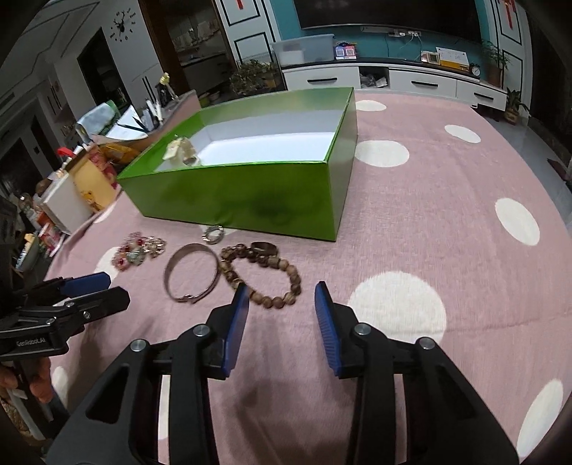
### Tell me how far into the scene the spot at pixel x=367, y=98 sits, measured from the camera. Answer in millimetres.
The spot at pixel x=367, y=98 sits about 390 millimetres away.

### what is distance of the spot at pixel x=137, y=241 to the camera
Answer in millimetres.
Maybe 212 millimetres.

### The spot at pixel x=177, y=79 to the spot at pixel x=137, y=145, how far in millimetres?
~2440 millimetres

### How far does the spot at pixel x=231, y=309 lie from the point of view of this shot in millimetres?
I'd estimate 95 millimetres.

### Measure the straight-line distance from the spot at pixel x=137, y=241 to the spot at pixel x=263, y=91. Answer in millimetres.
The distance is about 1773 millimetres.

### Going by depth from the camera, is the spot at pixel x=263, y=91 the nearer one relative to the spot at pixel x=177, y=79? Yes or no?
Yes

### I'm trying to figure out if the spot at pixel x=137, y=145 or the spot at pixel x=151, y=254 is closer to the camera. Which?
It's the spot at pixel x=151, y=254.

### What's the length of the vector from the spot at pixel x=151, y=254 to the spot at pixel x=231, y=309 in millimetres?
My estimate is 168 millimetres.

